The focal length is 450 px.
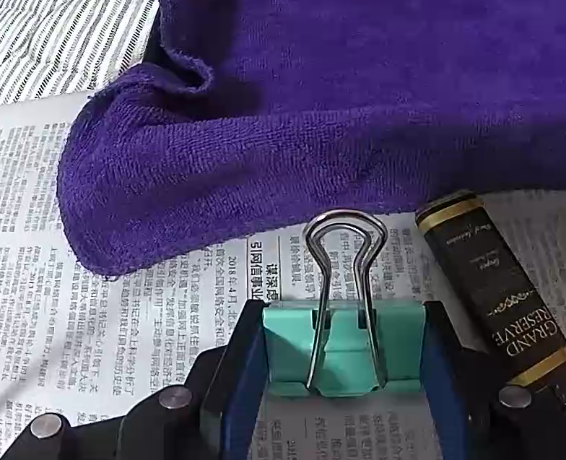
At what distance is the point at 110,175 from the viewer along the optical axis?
12.0 cm

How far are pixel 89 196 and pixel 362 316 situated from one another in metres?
0.085

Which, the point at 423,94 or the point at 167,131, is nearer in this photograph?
the point at 167,131

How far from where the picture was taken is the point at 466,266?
0.395 feet

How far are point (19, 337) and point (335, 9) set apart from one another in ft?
0.631

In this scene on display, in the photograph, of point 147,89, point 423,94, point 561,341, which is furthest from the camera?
point 423,94

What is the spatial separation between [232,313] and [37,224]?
86 millimetres

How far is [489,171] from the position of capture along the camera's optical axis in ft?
0.416

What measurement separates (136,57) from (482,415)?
204 mm

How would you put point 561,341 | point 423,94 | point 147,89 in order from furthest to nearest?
point 423,94, point 147,89, point 561,341

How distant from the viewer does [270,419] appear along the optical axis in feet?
0.378

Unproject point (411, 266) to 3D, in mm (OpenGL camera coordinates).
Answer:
(40, -12, -133)

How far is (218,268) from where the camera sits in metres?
0.139

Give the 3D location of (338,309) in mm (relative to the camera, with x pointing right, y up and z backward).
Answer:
(14, -20, -110)

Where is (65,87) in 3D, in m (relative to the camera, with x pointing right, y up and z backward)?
(-0.111, 0.068, -0.194)

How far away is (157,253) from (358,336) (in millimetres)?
69

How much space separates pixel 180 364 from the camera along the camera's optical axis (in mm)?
125

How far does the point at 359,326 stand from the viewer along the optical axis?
0.108m

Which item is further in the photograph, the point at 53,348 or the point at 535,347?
the point at 53,348

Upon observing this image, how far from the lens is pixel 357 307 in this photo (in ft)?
0.359

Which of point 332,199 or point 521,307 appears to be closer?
point 521,307

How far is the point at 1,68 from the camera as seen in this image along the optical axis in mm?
212

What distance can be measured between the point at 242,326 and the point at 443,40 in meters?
0.150
